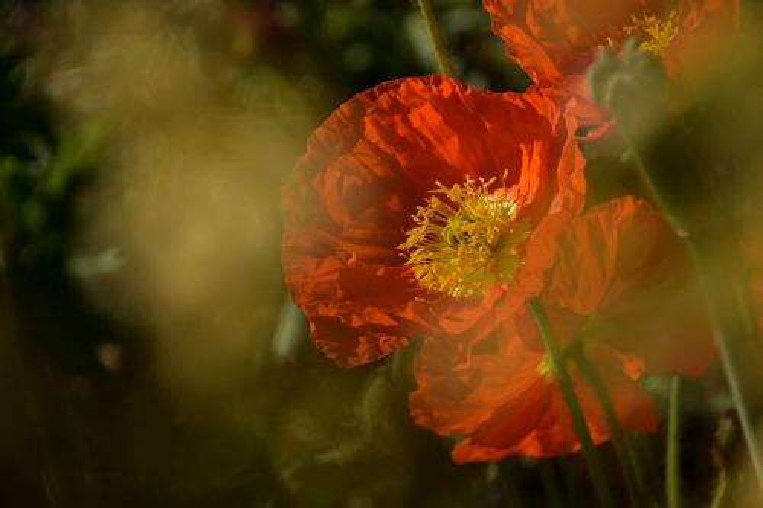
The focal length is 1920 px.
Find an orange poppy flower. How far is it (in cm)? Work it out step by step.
Location: (426, 211)
Opposite edges: (295, 299), (569, 116)
Apparent size = √((569 - 295)² + (299 - 116)²) = 329 px
True size ≈ 7.0 cm
Distance = focal length · true size / apparent size = 1920 · 7.0 / 329 = 40.9 cm
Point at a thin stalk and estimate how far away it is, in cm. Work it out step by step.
Location: (673, 446)
Opposite edges: (672, 507), (675, 376)
Apparent size = √((675 - 672)² + (507 - 376)²) = 131 px
True size ≈ 2.9 cm
Distance = focal length · true size / apparent size = 1920 · 2.9 / 131 = 42.5 cm
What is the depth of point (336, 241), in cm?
41.5
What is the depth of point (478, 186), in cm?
42.1
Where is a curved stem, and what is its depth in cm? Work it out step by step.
Location: (617, 434)
Opposite edges: (580, 350), (641, 505)
Apparent size = √((641 - 580)² + (505 - 350)²) = 167 px
True size ≈ 3.6 cm
Distance = focal length · true size / apparent size = 1920 · 3.6 / 167 = 41.4 cm
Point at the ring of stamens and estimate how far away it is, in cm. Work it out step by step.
Location: (466, 238)
Opposite edges: (414, 275), (515, 202)
Apparent size = √((515 - 414)² + (275 - 202)²) = 125 px
True size ≈ 2.7 cm
Distance = focal length · true size / apparent size = 1920 · 2.7 / 125 = 41.5 cm
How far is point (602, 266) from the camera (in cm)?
38.0
